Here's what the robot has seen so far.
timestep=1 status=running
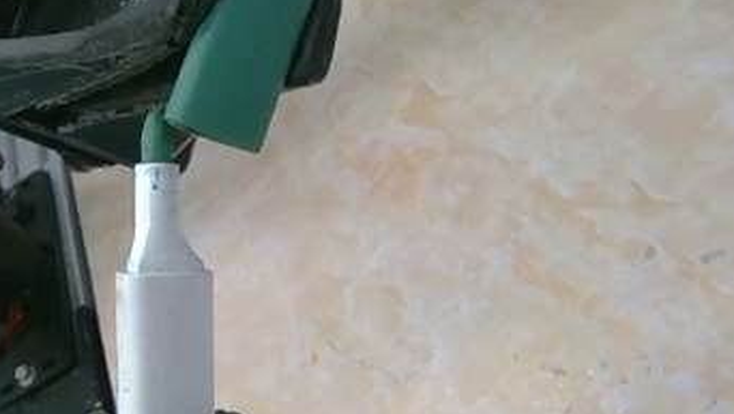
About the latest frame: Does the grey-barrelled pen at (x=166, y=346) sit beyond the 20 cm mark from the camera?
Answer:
no
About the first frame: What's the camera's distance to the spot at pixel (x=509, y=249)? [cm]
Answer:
It's roughly 48 cm from the lens.
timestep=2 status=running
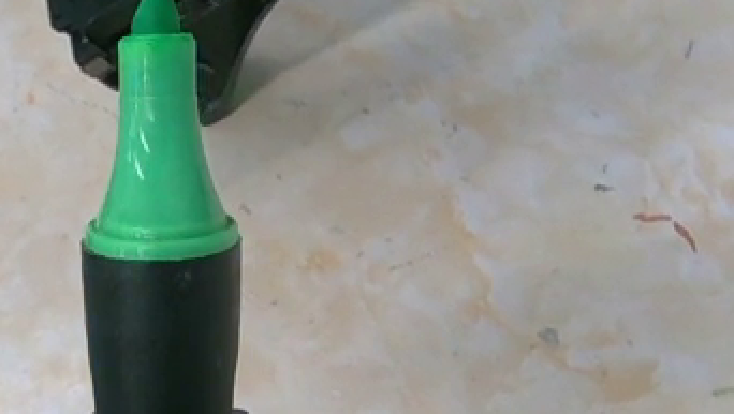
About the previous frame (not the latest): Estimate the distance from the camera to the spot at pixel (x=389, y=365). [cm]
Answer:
It's 47 cm away.
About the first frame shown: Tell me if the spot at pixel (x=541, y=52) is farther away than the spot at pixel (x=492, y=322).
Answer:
yes
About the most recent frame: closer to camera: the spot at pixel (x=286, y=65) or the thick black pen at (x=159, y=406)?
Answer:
The closer one is the thick black pen at (x=159, y=406).
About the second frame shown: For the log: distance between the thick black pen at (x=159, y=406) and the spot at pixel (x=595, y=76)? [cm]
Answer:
I'd say 30 cm.
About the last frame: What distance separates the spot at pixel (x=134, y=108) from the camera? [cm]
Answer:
Somewhere near 9 cm.
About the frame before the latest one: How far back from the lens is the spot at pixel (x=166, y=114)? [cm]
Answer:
Close to 11 cm.
